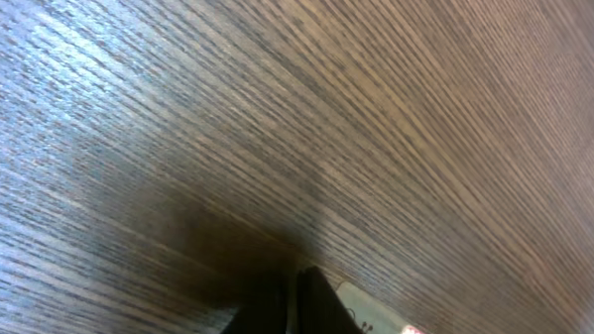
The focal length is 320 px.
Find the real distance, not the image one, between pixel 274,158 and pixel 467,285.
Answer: 103mm.
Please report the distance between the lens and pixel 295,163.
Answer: 99mm.
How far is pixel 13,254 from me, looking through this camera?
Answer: 72mm.
